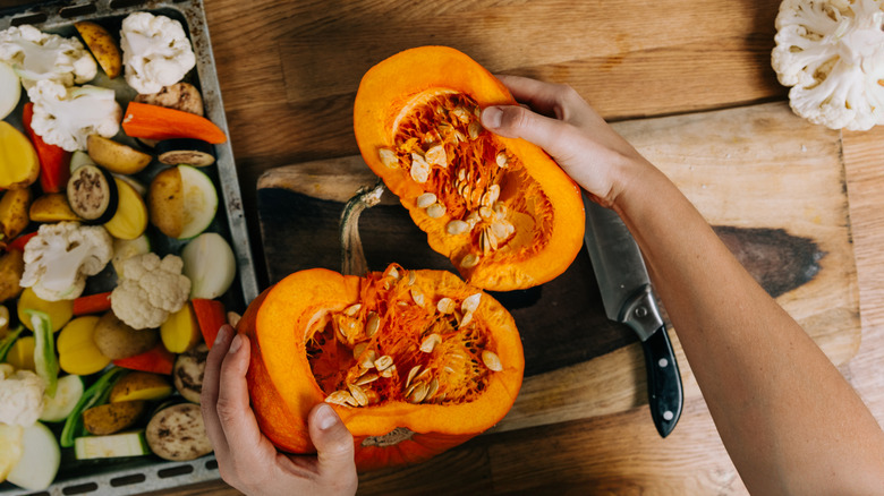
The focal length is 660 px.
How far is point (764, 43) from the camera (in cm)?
58.8
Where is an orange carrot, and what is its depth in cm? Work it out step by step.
Position in the image: (168, 124)
Opposite edges: (122, 118), (223, 133)
Span in the image = √((223 − 122)² + (133 − 118)²) = 102 px
Real span ≈ 8.4 cm
Depth = focal length × real span / span in the image = 660 × 8.4 / 102 = 54.4 cm
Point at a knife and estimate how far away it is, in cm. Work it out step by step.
Position in the image: (634, 308)
Opposite edges: (584, 193), (677, 421)
Span in the image = √((677 − 584)² + (421 − 193)²) = 246 px
Real span ≈ 20.3 cm
Depth = focal length × real span / span in the image = 660 × 20.3 / 246 = 54.5 cm
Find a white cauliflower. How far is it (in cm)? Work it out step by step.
Position in the image: (74, 113)
Opposite edges: (34, 110), (121, 118)
Span in the image = √((121 − 34)² + (118 − 110)²) = 87 px
Real span ≈ 7.3 cm
Depth = focal length × real span / span in the image = 660 × 7.3 / 87 = 55.4 cm
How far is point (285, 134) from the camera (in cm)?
59.1
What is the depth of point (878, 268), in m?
0.580
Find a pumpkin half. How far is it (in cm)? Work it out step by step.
Position in the image: (381, 360)
Opposite edges: (252, 353), (524, 369)
Span in the image = √((524 − 252)² + (369 − 353)²) = 272 px
Real span ≈ 19.6 cm
Depth = focal length × real span / span in the image = 660 × 19.6 / 272 = 47.6 cm
